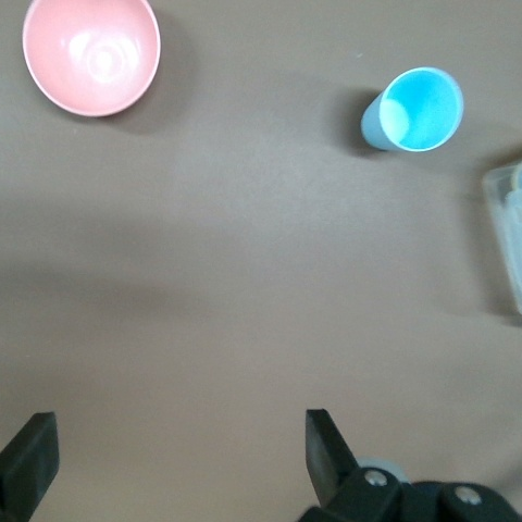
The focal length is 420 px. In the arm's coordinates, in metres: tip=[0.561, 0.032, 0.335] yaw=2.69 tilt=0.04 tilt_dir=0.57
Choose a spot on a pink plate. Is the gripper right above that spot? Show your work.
Pink plate: pixel (91, 51)
Going straight down, the gripper lands at: (205, 269)
Gap right in the picture ≈ -0.117 m
Gap up in the picture ≈ 0.240 m
Picture right, in the arm's axes = (cos(yaw), sin(yaw)) = (cos(2.69), sin(2.69)) = (-0.900, 0.436)
Picture up, in the arm's axes = (-sin(yaw), cos(yaw)) = (-0.436, -0.900)
Move = gap right * picture right + gap up * picture up = -0.117 * (-0.900, 0.436) + 0.240 * (-0.436, -0.900) = (0.001, -0.267) m
New position = tip + move = (0.561, 0.032) + (0.001, -0.267) = (0.562, -0.235) m
Length of the move = sqrt(0.001^2 + (-0.267)^2) = 0.267 m
Lined up (within 0.02 m)? 0.267 >= 0.02, so no
